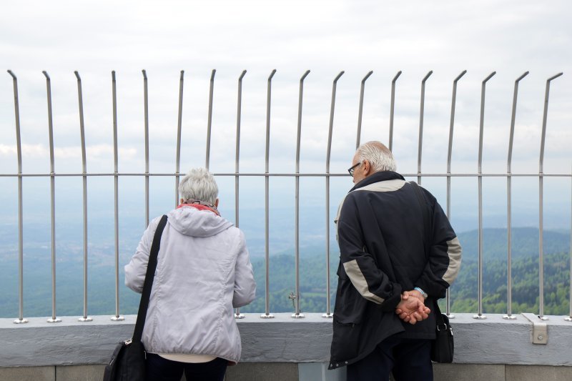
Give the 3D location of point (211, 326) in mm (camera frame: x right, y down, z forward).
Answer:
(-420, 771, 3643)

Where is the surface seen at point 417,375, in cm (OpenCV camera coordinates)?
(80, 113, 391)

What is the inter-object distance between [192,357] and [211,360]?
0.12m

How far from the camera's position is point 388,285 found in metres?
3.70

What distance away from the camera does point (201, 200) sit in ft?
12.6

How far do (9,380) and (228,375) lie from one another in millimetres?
1636

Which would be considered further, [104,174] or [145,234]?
[104,174]

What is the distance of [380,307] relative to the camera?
3768 mm

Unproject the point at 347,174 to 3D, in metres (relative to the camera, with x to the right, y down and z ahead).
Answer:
(0.47, -0.12, 4.91)

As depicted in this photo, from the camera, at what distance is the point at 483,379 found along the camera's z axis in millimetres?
4910

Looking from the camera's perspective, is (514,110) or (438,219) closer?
(438,219)

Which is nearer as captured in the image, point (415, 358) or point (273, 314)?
point (415, 358)

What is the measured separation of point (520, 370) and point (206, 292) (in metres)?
2.68

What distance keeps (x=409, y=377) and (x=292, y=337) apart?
114 centimetres

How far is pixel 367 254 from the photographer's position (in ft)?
12.1

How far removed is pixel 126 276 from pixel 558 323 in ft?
10.7

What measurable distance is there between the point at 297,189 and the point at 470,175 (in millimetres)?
1347

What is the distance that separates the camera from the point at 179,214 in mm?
3713

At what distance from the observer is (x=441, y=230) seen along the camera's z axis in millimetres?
3941

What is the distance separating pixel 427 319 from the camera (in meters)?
3.90

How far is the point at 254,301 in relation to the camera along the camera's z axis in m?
4.32
